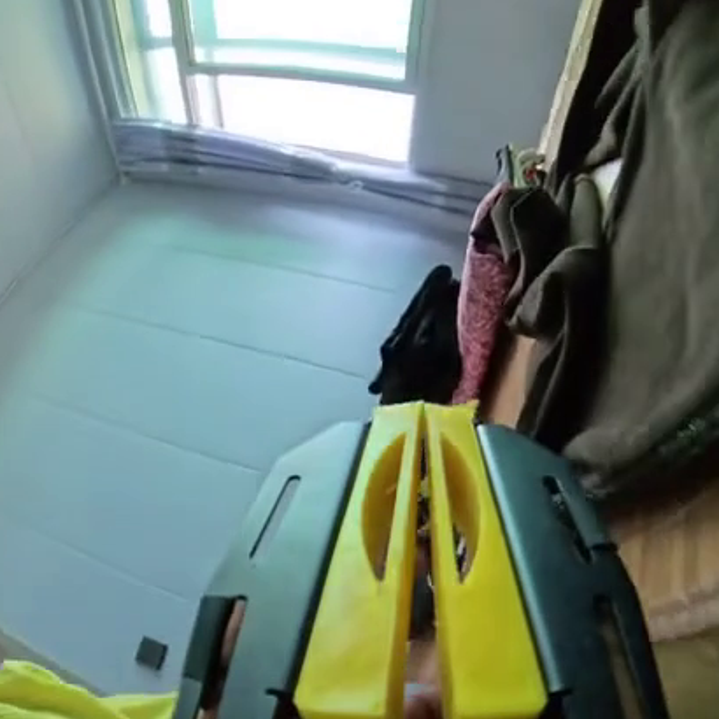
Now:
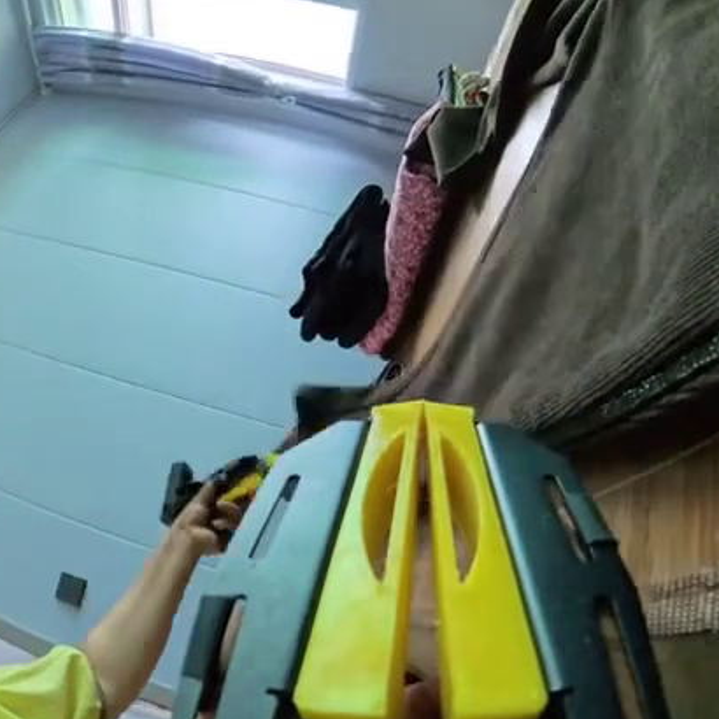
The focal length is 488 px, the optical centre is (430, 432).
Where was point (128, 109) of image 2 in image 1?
[206, 198]
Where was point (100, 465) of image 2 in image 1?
[184, 536]
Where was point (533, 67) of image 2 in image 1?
[585, 148]
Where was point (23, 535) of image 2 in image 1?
[106, 599]
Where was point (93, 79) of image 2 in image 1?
[170, 169]
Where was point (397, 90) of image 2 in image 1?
[459, 171]
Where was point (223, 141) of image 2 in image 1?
[299, 227]
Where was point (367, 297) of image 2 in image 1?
[443, 372]
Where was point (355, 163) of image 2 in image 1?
[426, 246]
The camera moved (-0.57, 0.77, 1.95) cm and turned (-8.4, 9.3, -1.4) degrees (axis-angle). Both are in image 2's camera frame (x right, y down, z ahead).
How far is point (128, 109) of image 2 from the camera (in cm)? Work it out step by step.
Same point in image 1: (206, 198)
Lens distortion: too large to triangulate
Depth ≈ 210.2 cm
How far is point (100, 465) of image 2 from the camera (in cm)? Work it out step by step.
Same point in image 1: (184, 536)
Lens distortion: too large to triangulate
Depth ≈ 157.3 cm
